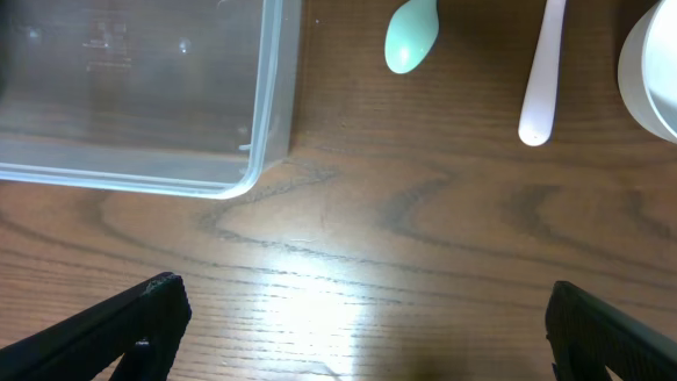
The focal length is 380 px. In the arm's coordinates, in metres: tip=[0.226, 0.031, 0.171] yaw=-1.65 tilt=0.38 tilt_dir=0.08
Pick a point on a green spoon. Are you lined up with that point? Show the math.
Green spoon: pixel (415, 22)
Where the gripper would land: (377, 204)
Error right in the picture ≈ 0.024 m
Error up in the picture ≈ 0.126 m
Picture right, in the arm's axes = (cos(yaw), sin(yaw)) = (cos(-1.65), sin(-1.65)) = (-0.079, -0.997)
Picture up, in the arm's axes = (-sin(yaw), cos(yaw)) = (0.997, -0.079)
Move = error right × picture right + error up × picture up = 0.024 × (-0.079, -0.997) + 0.126 × (0.997, -0.079) = (0.124, -0.034) m
Target = tip + move = (0.226, 0.031) + (0.124, -0.034) = (0.350, -0.003) m
Length of the move = √(0.124² + (-0.034)²) = 0.129 m
Lined up (within 0.02 m)? 0.129 ≥ 0.02, so no
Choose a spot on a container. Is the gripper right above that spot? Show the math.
Container: pixel (146, 48)
Where the gripper would land: (377, 204)
Error right in the picture ≈ -0.174 m
Error up in the picture ≈ 0.115 m
Picture right, in the arm's axes = (cos(yaw), sin(yaw)) = (cos(-1.65), sin(-1.65)) = (-0.079, -0.997)
Picture up, in the arm's axes = (-sin(yaw), cos(yaw)) = (0.997, -0.079)
Move = error right × picture right + error up × picture up = -0.174 × (-0.079, -0.997) + 0.115 × (0.997, -0.079) = (0.128, 0.164) m
Target = tip + move = (0.226, 0.031) + (0.128, 0.164) = (0.354, 0.195) m
Length of the move = √(0.128² + 0.164²) = 0.208 m
Lined up (within 0.02 m)? 0.208 ≥ 0.02, so no
